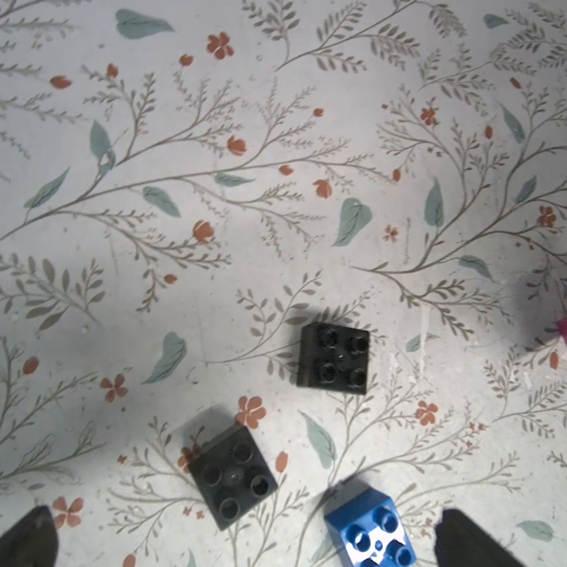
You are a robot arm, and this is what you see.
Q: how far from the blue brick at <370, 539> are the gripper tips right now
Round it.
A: Close to 11cm.
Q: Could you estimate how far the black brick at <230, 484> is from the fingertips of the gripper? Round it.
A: About 7cm from the black brick at <230, 484>.
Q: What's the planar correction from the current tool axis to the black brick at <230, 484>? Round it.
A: It's 1cm left and 5cm down in the gripper's frame.
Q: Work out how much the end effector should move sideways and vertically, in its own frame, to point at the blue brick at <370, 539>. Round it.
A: The in-plane displacement from the gripper axis to the blue brick at <370, 539> amounts to 5cm right and 8cm down.
